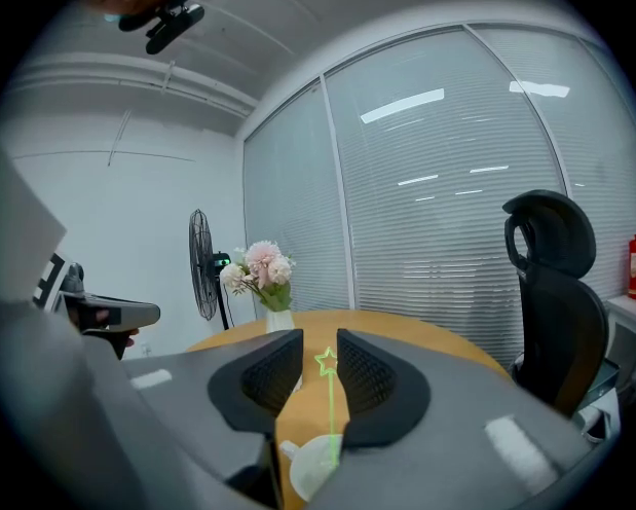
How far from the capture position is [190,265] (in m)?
1.20

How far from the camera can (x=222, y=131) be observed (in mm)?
1469

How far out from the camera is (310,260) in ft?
3.28

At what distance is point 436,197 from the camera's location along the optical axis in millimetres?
547

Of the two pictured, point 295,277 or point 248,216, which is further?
point 248,216

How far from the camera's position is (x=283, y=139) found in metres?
1.08

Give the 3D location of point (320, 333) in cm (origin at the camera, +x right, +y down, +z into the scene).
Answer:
(0.8, 31.9, 59.3)

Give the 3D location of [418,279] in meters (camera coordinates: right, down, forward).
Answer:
(0.454, 0.111, 0.624)

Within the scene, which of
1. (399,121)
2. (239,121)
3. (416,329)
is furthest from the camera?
(239,121)

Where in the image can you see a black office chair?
(551,289)

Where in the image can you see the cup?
(311,466)

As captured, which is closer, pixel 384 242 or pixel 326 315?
pixel 384 242

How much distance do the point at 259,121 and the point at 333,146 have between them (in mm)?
1084

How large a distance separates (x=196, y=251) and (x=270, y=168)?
0.90m

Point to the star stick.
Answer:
(327, 365)

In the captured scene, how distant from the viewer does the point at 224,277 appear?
0.813 feet

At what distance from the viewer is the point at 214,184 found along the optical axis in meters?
1.40

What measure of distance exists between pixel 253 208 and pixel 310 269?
87.9cm

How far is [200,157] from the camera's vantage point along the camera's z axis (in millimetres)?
1294

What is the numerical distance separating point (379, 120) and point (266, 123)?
1157 mm
